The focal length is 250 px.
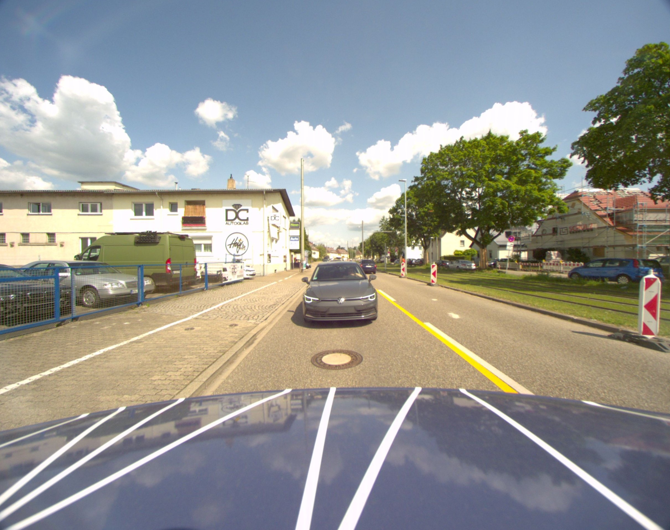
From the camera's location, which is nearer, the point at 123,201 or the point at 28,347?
the point at 28,347

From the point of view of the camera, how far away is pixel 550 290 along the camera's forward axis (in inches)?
502

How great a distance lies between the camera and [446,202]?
2586 centimetres

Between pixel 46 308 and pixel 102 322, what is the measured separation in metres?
1.06

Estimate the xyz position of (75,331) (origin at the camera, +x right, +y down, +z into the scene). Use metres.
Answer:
(-5.68, 1.46, 5.49)

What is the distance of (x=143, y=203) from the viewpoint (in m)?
21.4

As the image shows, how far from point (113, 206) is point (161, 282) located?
755 inches

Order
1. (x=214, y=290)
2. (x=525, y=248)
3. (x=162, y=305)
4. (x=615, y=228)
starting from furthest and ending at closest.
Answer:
(x=525, y=248), (x=615, y=228), (x=214, y=290), (x=162, y=305)

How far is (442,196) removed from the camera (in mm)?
26301

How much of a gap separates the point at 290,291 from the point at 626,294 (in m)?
15.1

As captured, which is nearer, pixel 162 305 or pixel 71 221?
pixel 162 305

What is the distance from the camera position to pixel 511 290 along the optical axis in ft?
42.2

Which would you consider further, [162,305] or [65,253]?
[65,253]

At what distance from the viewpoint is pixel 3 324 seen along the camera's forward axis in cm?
531

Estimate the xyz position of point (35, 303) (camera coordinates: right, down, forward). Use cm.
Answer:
(-679, 86, 566)

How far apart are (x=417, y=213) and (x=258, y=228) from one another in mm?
29047

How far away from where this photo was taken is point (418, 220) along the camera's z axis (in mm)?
43541

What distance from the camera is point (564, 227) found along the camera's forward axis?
31.2 meters

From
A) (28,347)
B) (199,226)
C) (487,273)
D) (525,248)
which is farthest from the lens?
(525,248)

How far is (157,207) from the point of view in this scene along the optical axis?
21.3 m

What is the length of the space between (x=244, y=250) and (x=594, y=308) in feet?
68.8

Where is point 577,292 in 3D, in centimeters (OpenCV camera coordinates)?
(1129, 129, 1186)

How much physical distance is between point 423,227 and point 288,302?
35.3 m
